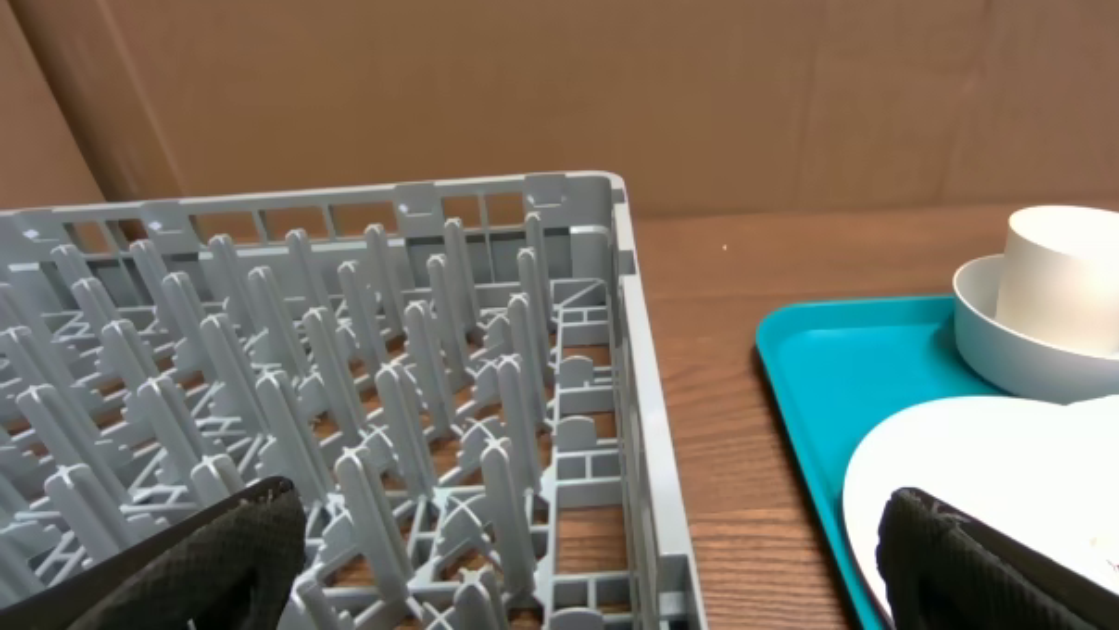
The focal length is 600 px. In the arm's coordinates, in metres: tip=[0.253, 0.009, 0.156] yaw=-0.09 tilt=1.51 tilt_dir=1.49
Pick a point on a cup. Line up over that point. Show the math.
Cup: pixel (1093, 258)
Going straight down, the gripper lands: below the image
Gap right in the image: about 0.253 m
Gap up in the image: about 0.212 m
Image right, in the arm's axes = (cos(yaw), sin(yaw)) = (cos(-0.09), sin(-0.09)) = (0.996, -0.090)
Image up, in the arm's axes = (-sin(yaw), cos(yaw)) = (0.090, 0.996)
Move = gap right * image right + gap up * image up = 0.253 * (0.996, -0.090) + 0.212 * (0.090, 0.996) = (0.271, 0.188) m
Target = tip + move = (0.253, 0.009) + (0.271, 0.188) = (0.524, 0.197) m
Distance to move = sqrt(0.271^2 + 0.188^2) = 0.330 m
Lined up before moving (within 0.02 m)? 0.330 >= 0.02, so no
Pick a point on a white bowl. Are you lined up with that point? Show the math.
White bowl: pixel (1034, 369)
Going straight down, the gripper lands: below the image
Gap right in the image: about 0.232 m
Gap up in the image: about 0.196 m
Image right, in the arm's axes = (cos(yaw), sin(yaw)) = (cos(-0.09), sin(-0.09)) = (0.996, -0.090)
Image up, in the arm's axes = (-sin(yaw), cos(yaw)) = (0.090, 0.996)
Move = gap right * image right + gap up * image up = 0.232 * (0.996, -0.090) + 0.196 * (0.090, 0.996) = (0.249, 0.174) m
Target = tip + move = (0.253, 0.009) + (0.249, 0.174) = (0.502, 0.183) m
Distance to move = sqrt(0.249^2 + 0.174^2) = 0.304 m
Lined up (within 0.02 m)? 0.304 >= 0.02, so no
